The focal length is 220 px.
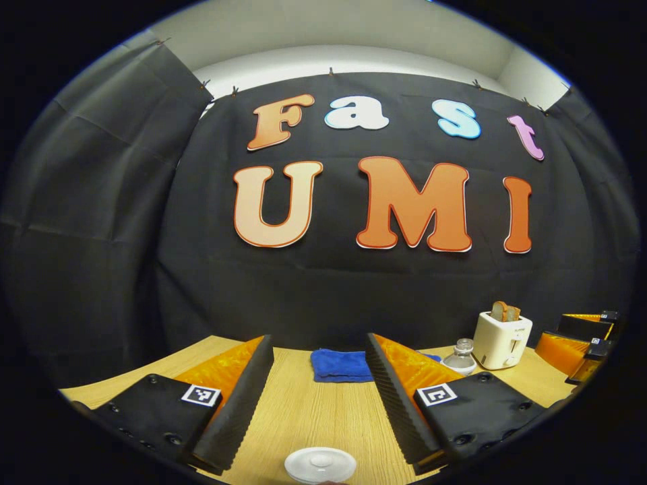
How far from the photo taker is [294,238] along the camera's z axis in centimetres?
65.7

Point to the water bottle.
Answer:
(461, 356)

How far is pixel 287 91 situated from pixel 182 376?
1.17 meters

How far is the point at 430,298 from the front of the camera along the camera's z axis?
1.841 ft

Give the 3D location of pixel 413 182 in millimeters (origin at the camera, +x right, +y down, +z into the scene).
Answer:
(282, -212, 611)

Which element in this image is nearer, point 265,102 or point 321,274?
point 321,274

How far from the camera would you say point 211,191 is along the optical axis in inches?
28.58

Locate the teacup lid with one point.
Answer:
(320, 465)

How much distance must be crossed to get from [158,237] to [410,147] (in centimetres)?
103.9

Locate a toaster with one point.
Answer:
(502, 339)

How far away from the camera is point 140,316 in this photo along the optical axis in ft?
1.76

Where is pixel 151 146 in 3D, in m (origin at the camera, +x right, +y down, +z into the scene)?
(-0.668, -0.435, 0.563)

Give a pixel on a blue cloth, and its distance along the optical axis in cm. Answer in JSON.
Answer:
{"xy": [343, 364], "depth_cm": 49.1}

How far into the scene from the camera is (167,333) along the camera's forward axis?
0.68 meters

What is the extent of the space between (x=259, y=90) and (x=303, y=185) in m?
0.76

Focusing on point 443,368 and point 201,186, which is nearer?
point 443,368

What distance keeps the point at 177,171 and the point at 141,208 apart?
28.9cm

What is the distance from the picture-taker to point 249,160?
0.75 m

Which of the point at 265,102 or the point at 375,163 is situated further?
the point at 265,102

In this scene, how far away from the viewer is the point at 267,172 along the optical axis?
70.9 cm

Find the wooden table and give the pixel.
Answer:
[317, 411]

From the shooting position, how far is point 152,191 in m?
0.62
